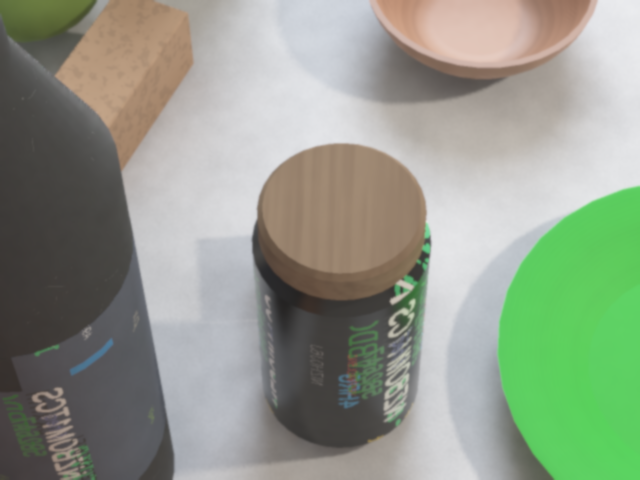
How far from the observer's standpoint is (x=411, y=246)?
19.98 inches

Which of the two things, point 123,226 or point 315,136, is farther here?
point 315,136

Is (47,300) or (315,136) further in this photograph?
(315,136)

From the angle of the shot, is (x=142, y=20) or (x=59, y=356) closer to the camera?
(x=59, y=356)

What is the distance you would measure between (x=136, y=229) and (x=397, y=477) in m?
0.16

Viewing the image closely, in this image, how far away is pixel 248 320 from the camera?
63.3 centimetres

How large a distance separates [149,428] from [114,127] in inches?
6.34

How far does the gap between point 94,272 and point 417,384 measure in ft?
0.63

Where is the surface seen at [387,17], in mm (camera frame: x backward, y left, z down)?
(-700, -30, -100)

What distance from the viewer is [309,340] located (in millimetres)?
531

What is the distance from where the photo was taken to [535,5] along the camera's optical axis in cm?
72.1

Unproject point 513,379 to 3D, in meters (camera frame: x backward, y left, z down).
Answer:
(-0.597, -0.074, 0.053)

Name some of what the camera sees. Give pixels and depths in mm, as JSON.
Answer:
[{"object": "jar", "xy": [341, 292], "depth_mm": 506}]

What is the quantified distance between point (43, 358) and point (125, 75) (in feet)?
0.75

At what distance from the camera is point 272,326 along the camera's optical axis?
542 millimetres

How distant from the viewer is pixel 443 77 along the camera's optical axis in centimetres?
70.4

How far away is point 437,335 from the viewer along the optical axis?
62.8 centimetres

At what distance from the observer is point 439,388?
614 mm
